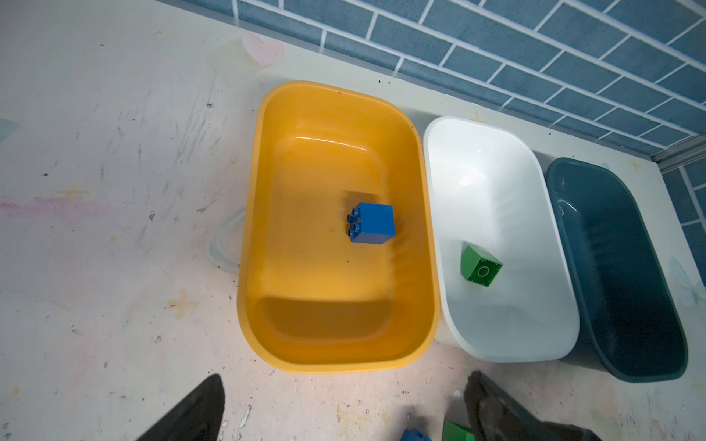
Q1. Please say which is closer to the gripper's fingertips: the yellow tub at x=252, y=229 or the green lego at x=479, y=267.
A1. The yellow tub

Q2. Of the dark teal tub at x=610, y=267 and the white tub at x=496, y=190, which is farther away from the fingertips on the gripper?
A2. The dark teal tub

